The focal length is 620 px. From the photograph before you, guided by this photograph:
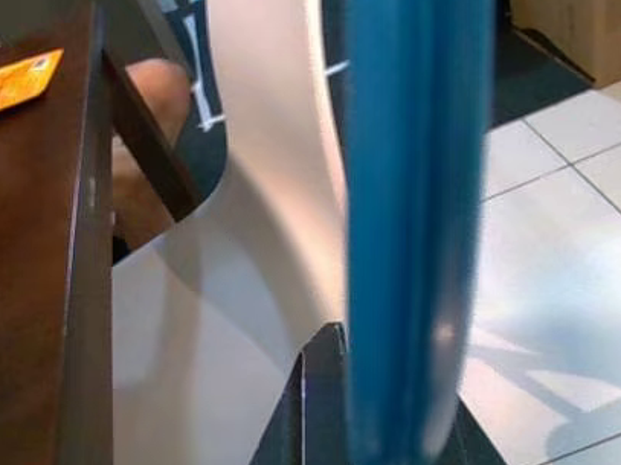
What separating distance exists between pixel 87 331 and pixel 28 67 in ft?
1.349

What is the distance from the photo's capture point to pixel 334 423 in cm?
7.8

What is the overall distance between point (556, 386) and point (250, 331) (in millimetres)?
538

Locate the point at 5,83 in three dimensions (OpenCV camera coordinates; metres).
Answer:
(-0.295, -0.144, 0.601)

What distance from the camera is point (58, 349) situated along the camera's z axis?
28.0 cm

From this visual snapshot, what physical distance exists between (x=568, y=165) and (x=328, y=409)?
1297 millimetres

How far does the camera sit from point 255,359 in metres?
0.604

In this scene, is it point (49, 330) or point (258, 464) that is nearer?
point (258, 464)

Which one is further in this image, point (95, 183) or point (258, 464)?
point (95, 183)

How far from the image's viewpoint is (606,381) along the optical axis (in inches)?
35.53

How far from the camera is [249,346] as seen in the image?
0.617 meters

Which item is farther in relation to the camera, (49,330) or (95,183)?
(95,183)

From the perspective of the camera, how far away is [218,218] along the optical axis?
0.765m

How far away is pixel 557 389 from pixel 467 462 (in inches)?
36.96

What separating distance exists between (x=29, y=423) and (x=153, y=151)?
57.4cm

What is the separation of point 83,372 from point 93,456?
42 mm

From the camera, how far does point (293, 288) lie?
641 mm

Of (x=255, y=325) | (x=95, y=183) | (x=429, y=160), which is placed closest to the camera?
(x=429, y=160)

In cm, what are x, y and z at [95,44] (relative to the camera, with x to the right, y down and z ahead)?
(-21.7, -18.9, 63.2)

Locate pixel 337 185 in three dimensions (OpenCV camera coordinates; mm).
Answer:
(19, -34, 450)

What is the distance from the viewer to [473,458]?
0.245 feet

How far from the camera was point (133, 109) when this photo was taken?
752 mm

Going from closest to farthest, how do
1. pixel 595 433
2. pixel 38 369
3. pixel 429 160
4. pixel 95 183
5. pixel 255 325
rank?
1. pixel 429 160
2. pixel 38 369
3. pixel 95 183
4. pixel 255 325
5. pixel 595 433
